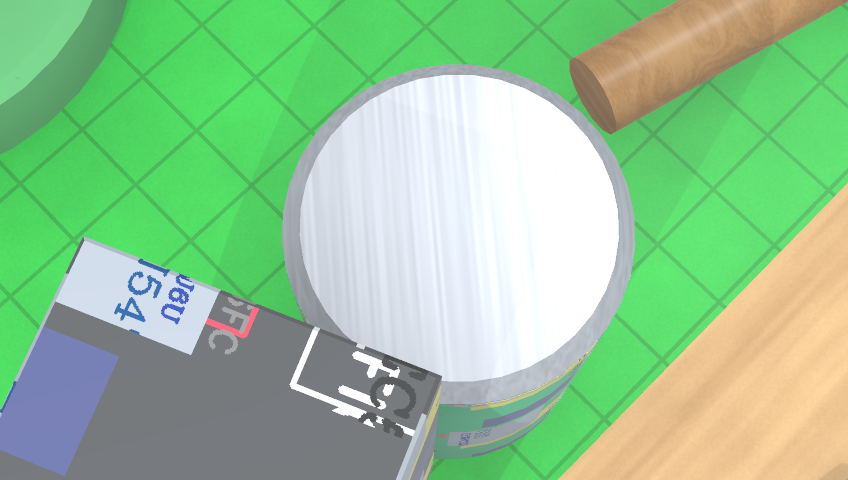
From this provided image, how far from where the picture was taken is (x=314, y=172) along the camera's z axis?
0.939 feet

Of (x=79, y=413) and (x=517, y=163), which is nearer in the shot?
(x=79, y=413)

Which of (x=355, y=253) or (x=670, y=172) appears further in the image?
(x=670, y=172)

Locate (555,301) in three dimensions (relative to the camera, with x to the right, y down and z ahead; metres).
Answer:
(0.027, 0.013, 0.279)

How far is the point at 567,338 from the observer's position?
0.28 meters

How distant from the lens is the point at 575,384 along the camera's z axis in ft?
1.26

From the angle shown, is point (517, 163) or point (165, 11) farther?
point (165, 11)

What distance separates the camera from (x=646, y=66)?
0.38 m

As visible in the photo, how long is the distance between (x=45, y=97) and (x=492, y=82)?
0.16 m

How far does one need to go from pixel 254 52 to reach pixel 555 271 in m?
0.16

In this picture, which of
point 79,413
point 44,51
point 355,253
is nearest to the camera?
point 79,413

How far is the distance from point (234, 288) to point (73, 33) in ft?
0.28

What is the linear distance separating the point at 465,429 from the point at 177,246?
121 mm

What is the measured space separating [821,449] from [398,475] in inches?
7.62

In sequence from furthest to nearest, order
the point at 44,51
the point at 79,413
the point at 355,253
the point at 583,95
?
the point at 583,95, the point at 44,51, the point at 355,253, the point at 79,413

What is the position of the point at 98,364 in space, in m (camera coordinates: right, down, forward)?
(-0.055, 0.021, 0.230)

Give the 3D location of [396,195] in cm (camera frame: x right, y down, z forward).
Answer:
(-0.6, -0.9, 28.5)

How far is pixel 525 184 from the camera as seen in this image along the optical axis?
0.29 m

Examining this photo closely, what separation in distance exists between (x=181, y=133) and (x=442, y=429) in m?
0.14

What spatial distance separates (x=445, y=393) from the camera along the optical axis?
27.6 cm

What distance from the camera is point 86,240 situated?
23.6 cm

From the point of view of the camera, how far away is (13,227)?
397mm

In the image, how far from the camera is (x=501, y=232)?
0.28 meters
